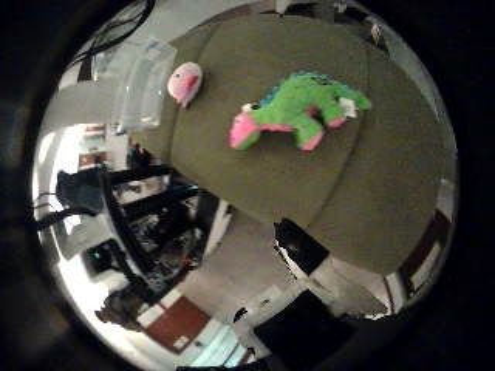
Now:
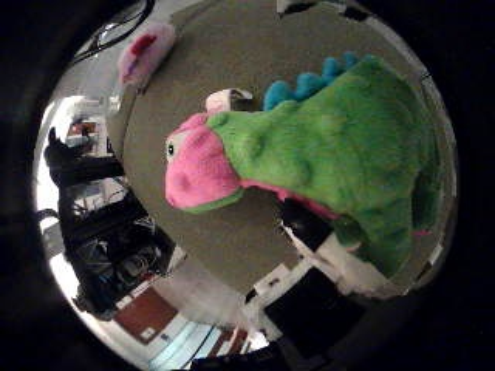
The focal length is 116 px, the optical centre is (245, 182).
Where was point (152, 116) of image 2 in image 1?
[201, 121]
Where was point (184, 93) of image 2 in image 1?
[222, 107]
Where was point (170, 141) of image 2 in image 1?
[236, 119]
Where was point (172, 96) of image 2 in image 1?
[214, 109]
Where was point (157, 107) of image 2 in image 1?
[203, 116]
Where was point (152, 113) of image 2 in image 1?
[200, 119]
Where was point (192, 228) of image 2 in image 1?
[235, 174]
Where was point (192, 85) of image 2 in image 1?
[225, 102]
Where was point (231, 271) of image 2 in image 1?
[261, 198]
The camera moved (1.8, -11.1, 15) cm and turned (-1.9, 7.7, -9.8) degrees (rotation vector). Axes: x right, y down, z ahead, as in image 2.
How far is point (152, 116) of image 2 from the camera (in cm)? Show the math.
Same point in image 1: (201, 121)
Lens distortion: too large to triangulate
Depth ≈ 14.9 cm
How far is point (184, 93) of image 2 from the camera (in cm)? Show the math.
Same point in image 1: (222, 107)
Lens distortion: too large to triangulate
Depth ≈ 12.2 cm
